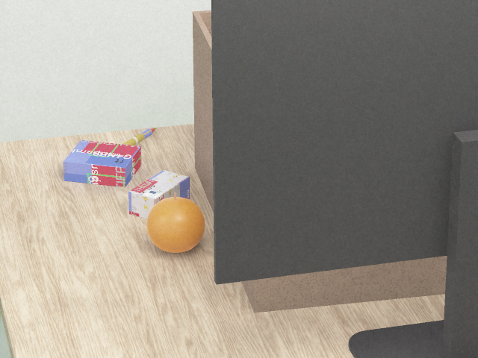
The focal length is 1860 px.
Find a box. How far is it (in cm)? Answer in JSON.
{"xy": [102, 163], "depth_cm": 241.3}
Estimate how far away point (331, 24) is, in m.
1.795
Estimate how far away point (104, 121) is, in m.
2.891
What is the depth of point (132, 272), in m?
2.203
